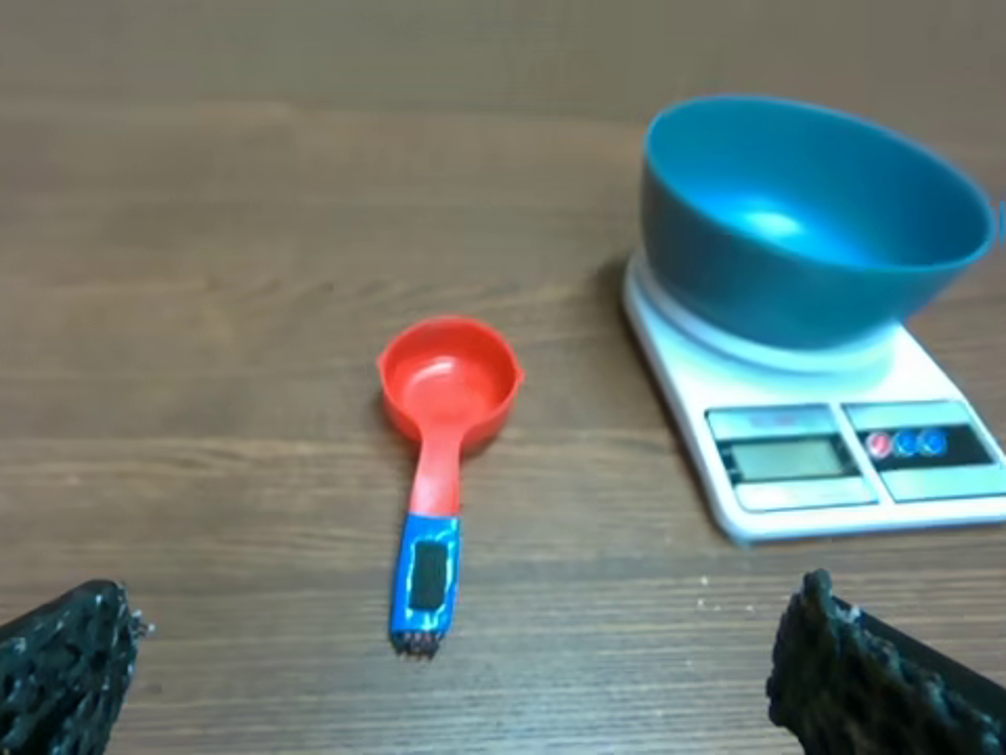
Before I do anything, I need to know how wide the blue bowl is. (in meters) Just about 0.139 m.
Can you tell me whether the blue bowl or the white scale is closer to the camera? The white scale is closer.
